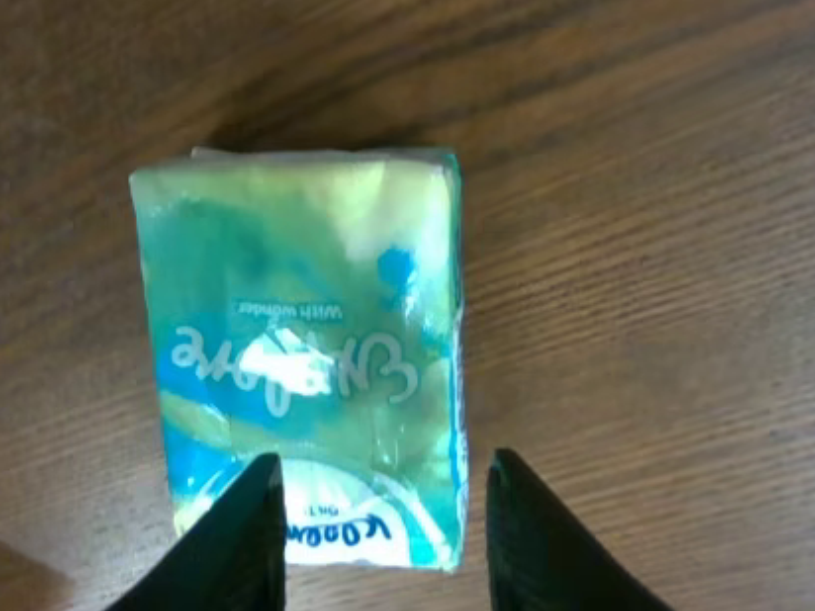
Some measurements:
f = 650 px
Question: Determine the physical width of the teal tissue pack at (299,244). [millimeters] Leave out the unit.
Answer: 52

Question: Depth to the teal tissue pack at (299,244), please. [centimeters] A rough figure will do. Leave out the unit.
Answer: 10

